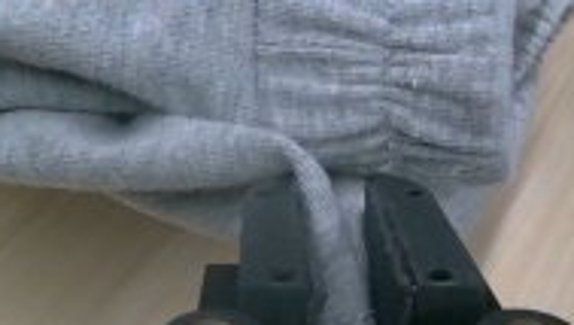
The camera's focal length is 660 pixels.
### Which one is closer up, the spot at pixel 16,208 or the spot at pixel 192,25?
The spot at pixel 192,25.

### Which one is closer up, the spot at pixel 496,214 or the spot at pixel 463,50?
The spot at pixel 463,50.

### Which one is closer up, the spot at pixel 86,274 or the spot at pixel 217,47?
The spot at pixel 217,47.

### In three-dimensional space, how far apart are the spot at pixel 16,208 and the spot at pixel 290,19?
0.139 meters.

